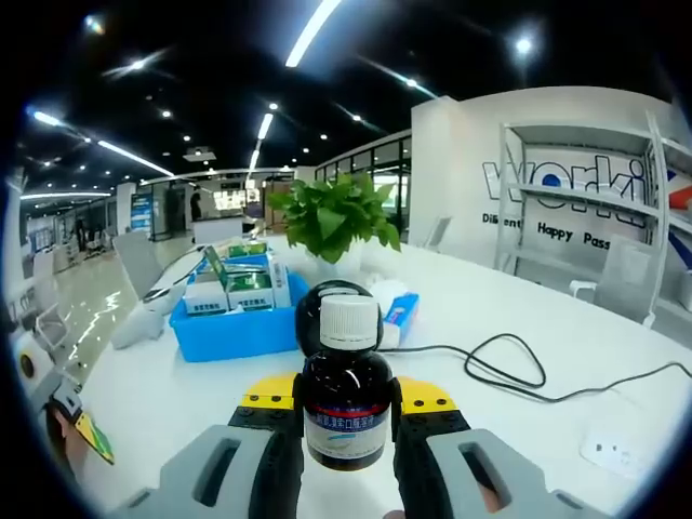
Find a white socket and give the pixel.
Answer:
(611,452)

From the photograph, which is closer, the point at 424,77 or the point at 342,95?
the point at 424,77

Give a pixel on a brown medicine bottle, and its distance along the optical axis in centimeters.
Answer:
(346, 409), 8.2 centimeters

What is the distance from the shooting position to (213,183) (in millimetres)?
5292

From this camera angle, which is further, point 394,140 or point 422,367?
point 394,140

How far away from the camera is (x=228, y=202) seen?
552.8cm

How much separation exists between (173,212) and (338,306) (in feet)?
22.33

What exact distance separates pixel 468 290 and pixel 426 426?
58.7cm

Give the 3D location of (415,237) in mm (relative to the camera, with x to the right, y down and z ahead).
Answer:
(860, -420, 3166)

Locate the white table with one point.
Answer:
(173, 400)

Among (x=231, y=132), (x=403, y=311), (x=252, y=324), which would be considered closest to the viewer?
(x=252, y=324)

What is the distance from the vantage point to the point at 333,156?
579.9 centimetres

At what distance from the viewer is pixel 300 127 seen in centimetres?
401.6

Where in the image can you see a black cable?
(519, 373)

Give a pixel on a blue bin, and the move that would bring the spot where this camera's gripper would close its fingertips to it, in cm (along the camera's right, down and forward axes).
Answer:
(243, 324), offset (-16.4, 2.5, 15.4)

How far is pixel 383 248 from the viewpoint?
113.6 cm

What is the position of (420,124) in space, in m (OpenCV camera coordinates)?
(0.921, -2.022, 2.713)

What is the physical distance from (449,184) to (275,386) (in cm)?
294.2

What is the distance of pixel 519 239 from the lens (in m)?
1.93

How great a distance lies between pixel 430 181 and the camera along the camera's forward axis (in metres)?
2.77

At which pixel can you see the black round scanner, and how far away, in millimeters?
(308, 321), 211 millimeters

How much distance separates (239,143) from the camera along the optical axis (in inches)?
177.38

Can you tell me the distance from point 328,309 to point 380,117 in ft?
14.31
